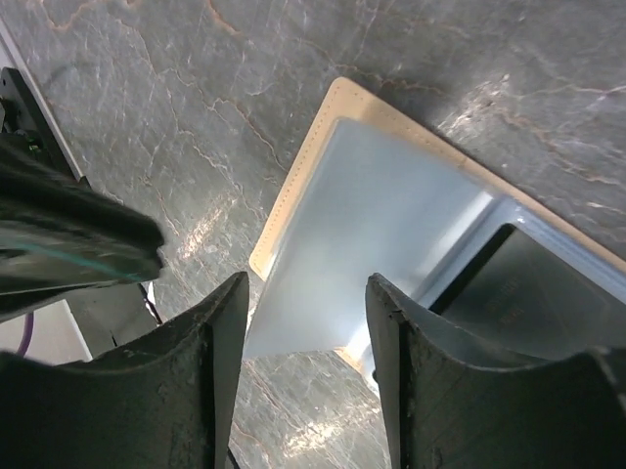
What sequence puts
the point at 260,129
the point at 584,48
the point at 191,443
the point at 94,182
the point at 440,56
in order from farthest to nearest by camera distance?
1. the point at 94,182
2. the point at 260,129
3. the point at 440,56
4. the point at 584,48
5. the point at 191,443

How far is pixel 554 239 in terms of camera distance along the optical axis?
124mm

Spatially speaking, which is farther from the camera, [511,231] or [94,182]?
[94,182]

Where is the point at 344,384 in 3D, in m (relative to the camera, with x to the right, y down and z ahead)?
(0.016, 0.073, 0.187)

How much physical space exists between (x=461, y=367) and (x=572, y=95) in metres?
0.104

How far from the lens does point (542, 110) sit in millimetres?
123

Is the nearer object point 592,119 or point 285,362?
point 592,119

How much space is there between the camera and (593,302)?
120mm

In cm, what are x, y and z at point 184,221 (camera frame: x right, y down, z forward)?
(-8.0, -0.9, 24.2)

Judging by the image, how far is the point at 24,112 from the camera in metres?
0.338

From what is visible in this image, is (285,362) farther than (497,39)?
Yes

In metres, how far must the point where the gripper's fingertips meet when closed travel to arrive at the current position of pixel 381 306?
0.039

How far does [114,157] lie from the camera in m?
0.279

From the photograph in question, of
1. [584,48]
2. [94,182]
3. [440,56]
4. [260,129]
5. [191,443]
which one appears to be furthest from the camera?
[94,182]

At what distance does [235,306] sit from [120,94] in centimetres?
21.3

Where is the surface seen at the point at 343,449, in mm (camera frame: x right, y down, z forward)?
(17, 109, 194)

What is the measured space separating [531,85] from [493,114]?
1.4 cm

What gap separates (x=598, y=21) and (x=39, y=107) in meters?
0.403

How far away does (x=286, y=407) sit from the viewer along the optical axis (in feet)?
0.700

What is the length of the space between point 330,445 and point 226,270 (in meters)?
0.110

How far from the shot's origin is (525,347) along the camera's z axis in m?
0.127

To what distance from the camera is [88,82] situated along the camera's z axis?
0.936 ft

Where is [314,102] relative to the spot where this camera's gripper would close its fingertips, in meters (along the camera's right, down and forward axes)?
(0.004, -0.078, 0.023)

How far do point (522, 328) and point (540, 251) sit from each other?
0.026 meters

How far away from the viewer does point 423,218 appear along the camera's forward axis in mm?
147

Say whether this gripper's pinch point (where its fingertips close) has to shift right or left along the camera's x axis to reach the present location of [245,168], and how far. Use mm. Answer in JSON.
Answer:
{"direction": "left", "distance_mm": 33}

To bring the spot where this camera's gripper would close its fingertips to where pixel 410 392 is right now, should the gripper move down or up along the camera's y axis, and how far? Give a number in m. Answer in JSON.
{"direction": "down", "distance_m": 0.019}
